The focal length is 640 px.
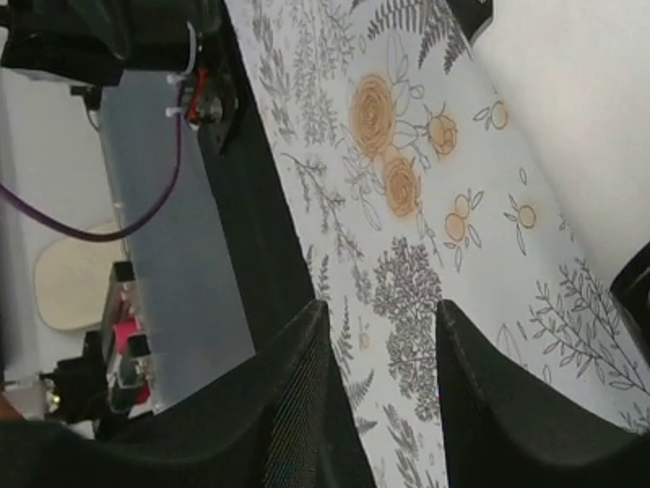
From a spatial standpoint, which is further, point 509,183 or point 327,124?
point 327,124

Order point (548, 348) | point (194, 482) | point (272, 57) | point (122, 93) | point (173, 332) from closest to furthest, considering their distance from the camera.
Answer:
1. point (194, 482)
2. point (548, 348)
3. point (272, 57)
4. point (173, 332)
5. point (122, 93)

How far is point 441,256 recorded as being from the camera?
271mm

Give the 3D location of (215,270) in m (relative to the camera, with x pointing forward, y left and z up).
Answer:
(0.563, 0.093, -0.023)

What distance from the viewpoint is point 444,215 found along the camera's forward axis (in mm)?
266

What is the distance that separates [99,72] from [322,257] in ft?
0.779

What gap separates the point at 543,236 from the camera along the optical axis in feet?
0.711

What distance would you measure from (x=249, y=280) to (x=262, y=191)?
77mm

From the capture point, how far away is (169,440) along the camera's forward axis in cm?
7.2

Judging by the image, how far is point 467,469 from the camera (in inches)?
3.28

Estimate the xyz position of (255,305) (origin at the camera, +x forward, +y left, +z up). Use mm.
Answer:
(479, 50, -45)

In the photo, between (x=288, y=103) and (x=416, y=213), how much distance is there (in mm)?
145

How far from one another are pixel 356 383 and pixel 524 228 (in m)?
0.161

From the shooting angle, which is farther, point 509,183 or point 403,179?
point 403,179

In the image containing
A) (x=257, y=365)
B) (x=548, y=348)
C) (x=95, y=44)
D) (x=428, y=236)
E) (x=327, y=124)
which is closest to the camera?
(x=257, y=365)

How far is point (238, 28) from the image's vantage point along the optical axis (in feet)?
1.494

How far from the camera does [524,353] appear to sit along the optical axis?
0.761 feet

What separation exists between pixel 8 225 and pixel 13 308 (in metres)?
0.334

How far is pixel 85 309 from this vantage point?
2393mm

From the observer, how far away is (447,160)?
0.853 feet

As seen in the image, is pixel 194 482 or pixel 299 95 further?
pixel 299 95

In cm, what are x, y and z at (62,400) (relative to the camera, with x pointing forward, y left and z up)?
(108.0, 42.2, -25.4)

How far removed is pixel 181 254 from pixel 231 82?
24.1 cm
